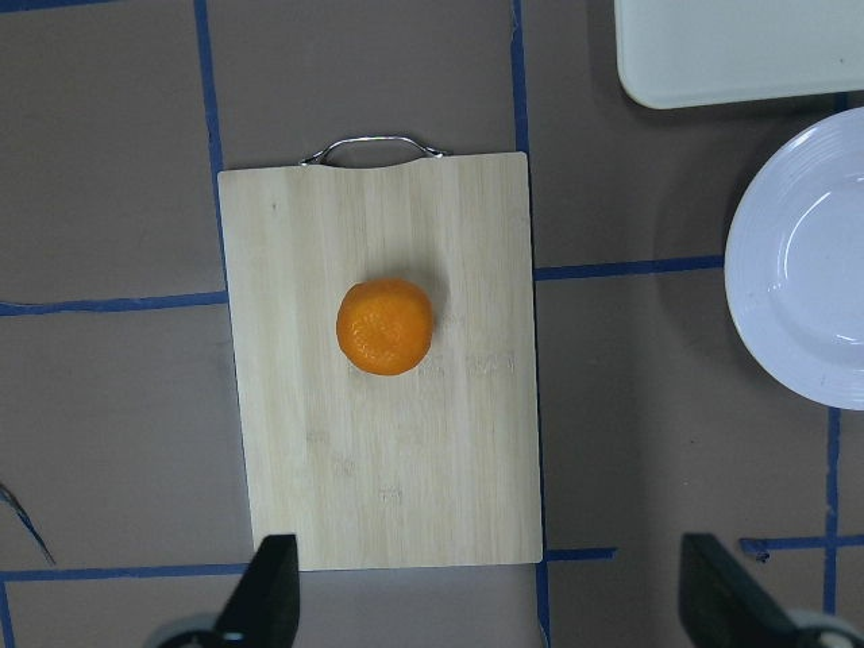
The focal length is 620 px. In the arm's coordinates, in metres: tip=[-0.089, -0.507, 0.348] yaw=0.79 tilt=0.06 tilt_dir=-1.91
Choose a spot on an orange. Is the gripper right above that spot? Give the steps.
Orange: pixel (384, 324)
Going straight down, the gripper lands at: (473, 343)
Offset right in the image ≈ -0.061 m
Offset up in the image ≈ 0.024 m
Image right, in the arm's axes = (cos(yaw), sin(yaw)) = (cos(0.79), sin(0.79)) = (0.704, 0.710)
Image up, in the arm's axes = (-sin(yaw), cos(yaw)) = (-0.710, 0.704)
Move = offset right × image right + offset up × image up = -0.061 × (0.704, 0.710) + 0.024 × (-0.710, 0.704) = (-0.060, -0.026) m
New position = tip + move = (-0.089, -0.507) + (-0.060, -0.026) = (-0.149, -0.533) m
Distance to move = √((-0.060)² + (-0.026)²) = 0.065 m
Lined up (within 0.02 m)? 0.065 ≥ 0.02, so no
